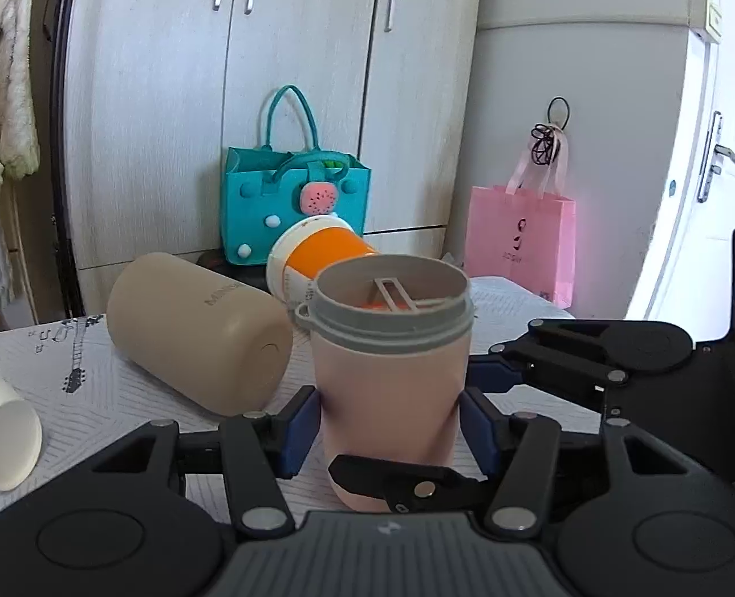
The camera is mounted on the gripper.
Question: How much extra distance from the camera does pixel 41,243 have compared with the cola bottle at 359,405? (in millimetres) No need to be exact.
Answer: I don't see the cola bottle anywhere in the frame.

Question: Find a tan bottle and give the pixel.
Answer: 199,332

